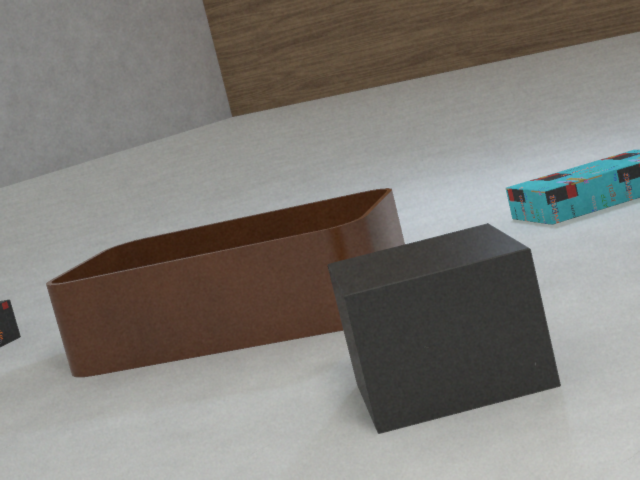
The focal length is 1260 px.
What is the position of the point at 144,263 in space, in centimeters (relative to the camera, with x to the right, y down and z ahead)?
(-18.3, 2.4, 131.0)

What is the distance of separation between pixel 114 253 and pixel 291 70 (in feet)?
13.222

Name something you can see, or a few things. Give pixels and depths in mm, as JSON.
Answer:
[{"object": "box", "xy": [444, 326], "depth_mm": 775}]

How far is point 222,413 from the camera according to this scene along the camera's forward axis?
91.4 cm

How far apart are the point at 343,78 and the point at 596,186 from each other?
3.849 m

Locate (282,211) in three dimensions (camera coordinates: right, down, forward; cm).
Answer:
(-3.8, -2.9, 126.5)

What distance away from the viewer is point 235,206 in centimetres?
216.8

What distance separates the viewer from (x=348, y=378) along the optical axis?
92.4 centimetres

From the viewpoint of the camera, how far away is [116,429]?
37.06 inches

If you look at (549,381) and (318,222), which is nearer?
(549,381)

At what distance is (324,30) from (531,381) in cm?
442.9

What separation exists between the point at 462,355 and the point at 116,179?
9.215 ft

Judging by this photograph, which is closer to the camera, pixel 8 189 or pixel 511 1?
pixel 8 189

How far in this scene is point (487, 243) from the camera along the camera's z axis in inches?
32.20

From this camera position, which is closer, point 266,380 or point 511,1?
point 266,380

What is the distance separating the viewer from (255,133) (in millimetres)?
4002

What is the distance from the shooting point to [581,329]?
90.1cm

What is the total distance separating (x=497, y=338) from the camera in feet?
2.554
